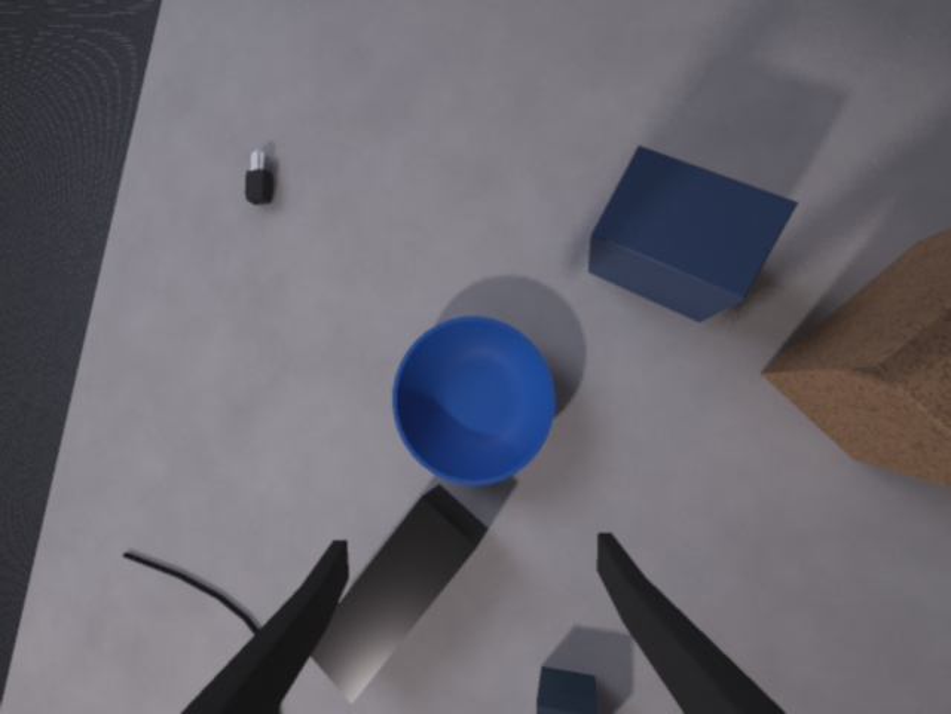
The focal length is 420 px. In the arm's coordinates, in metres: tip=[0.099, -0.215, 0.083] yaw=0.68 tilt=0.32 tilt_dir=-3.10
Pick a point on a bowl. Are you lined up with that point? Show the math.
Bowl: at (473, 400)
Spot straight below the gripper: (517, 485)
Gap right in the image ≈ -0.027 m
Gap up in the image ≈ 0.055 m
Image right, in the arm's axes = (cos(yaw), sin(yaw)) = (cos(0.68), sin(0.68)) = (0.778, 0.629)
Image up, in the arm's axes = (-sin(yaw), cos(yaw)) = (-0.629, 0.778)
Move = gap right × image right + gap up × image up = -0.027 × (0.778, 0.629) + 0.055 × (-0.629, 0.778) = (-0.056, 0.026) m
New position = tip + move = (0.099, -0.215) + (-0.056, 0.026) = (0.043, -0.189) m
Length of the move = √((-0.056)² + 0.026²) = 0.062 m
Lined up (within 0.02 m)? 0.062 ≥ 0.02, so no
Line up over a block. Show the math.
Block: at (397, 589)
Spot straight below the gripper: (517, 485)
Gap right in the image ≈ -0.069 m
Gap up in the image ≈ -0.057 m
Image right, in the arm's axes = (cos(yaw), sin(yaw)) = (cos(0.68), sin(0.68)) = (0.778, 0.629)
Image up, in the arm's axes = (-sin(yaw), cos(yaw)) = (-0.629, 0.778)
Move = gap right × image right + gap up × image up = -0.069 × (0.778, 0.629) + (-0.057) × (-0.629, 0.778) = (-0.018, -0.088) m
New position = tip + move = (0.099, -0.215) + (-0.018, -0.088) = (0.081, -0.303) m
Length of the move = √((-0.018)² + (-0.088)²) = 0.090 m
Lined up before moving (within 0.02 m)? 0.090 ≥ 0.02, so no
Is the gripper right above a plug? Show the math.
Plug: at (259, 180)
Spot straight below the gripper: (517, 485)
Gap right in the image ≈ -0.194 m
Gap up in the image ≈ 0.228 m
Image right, in the arm's axes = (cos(yaw), sin(yaw)) = (cos(0.68), sin(0.68)) = (0.778, 0.629)
Image up, in the arm's axes = (-sin(yaw), cos(yaw)) = (-0.629, 0.778)
Move = gap right × image right + gap up × image up = -0.194 × (0.778, 0.629) + 0.228 × (-0.629, 0.778) = (-0.294, 0.055) m
New position = tip + move = (0.099, -0.215) + (-0.294, 0.055) = (-0.195, -0.160) m
Length of the move = √((-0.294)² + 0.055²) = 0.299 m
Lined up (within 0.02 m)? 0.299 ≥ 0.02, so no
